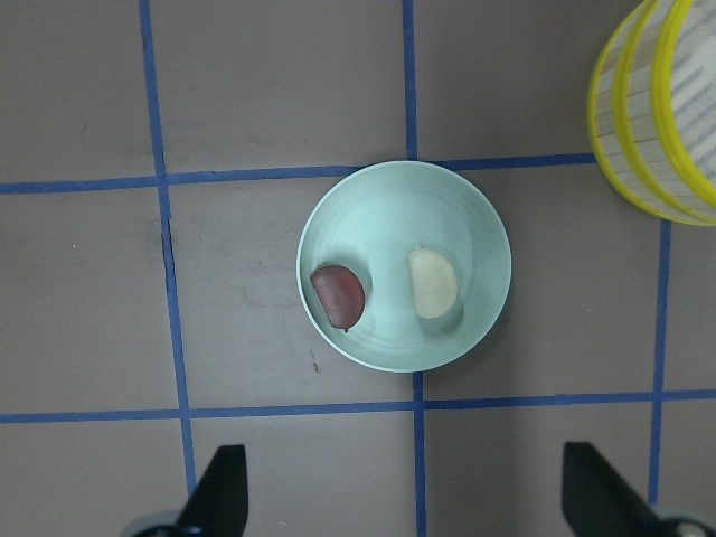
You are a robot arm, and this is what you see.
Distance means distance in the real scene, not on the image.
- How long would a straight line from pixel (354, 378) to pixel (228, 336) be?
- 133 mm
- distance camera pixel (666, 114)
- 362 mm
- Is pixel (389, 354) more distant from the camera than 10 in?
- Yep
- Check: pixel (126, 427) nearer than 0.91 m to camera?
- Yep
